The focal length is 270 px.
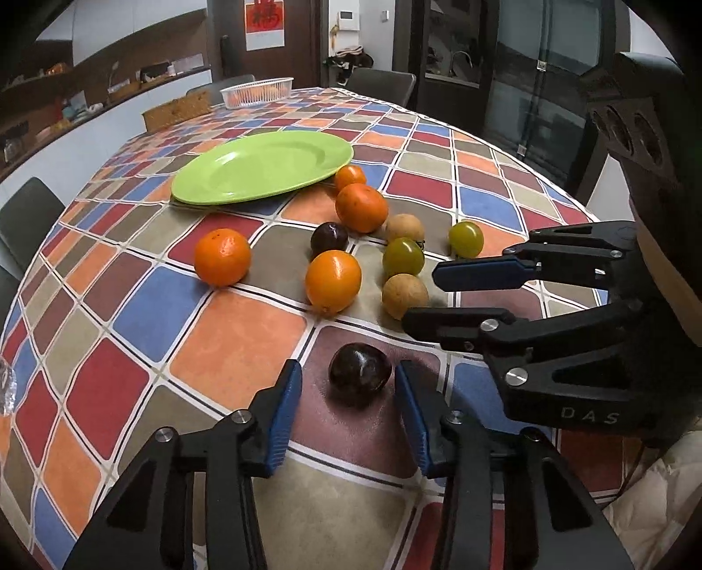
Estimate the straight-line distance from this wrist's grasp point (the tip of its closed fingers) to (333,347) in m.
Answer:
0.017

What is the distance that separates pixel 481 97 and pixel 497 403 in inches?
63.36

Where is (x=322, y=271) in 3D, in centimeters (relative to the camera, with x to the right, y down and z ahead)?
(-1.4, -1.4, 14.5)

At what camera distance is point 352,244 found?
0.198m

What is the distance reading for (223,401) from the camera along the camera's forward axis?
0.396 feet

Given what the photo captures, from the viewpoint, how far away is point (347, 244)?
0.605ft

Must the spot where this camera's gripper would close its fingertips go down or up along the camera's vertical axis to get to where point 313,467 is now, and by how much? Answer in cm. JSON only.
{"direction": "down", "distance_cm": 4.1}

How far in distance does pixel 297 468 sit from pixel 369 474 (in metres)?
0.032

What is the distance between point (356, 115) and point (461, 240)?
476mm

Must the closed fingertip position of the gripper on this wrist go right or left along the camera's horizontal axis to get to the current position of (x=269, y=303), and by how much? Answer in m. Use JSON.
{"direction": "left", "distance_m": 0.048}

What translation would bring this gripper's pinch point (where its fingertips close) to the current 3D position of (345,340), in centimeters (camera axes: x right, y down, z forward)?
(-0.1, -1.2, 1.5)

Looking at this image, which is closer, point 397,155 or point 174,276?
point 174,276

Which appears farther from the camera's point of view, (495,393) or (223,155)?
(223,155)

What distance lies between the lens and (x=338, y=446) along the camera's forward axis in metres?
0.110

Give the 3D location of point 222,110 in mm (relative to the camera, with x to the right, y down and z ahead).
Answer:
(-435, -650, 692)

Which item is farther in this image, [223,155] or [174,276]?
[223,155]

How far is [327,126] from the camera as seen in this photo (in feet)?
1.391

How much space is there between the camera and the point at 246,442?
0.068m

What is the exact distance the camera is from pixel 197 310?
6.17 inches

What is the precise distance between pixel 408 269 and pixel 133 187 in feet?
1.455

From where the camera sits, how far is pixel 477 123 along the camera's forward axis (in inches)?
45.89

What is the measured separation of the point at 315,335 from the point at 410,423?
0.076 metres

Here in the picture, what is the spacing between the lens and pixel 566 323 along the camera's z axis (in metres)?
0.069

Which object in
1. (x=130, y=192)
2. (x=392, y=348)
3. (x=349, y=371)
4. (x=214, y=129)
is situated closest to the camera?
(x=349, y=371)

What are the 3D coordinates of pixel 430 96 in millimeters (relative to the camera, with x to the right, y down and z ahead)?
(657, -1600, 1633)

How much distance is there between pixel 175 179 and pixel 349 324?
10.97 inches

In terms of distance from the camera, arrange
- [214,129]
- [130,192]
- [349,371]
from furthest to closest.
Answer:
[214,129], [130,192], [349,371]
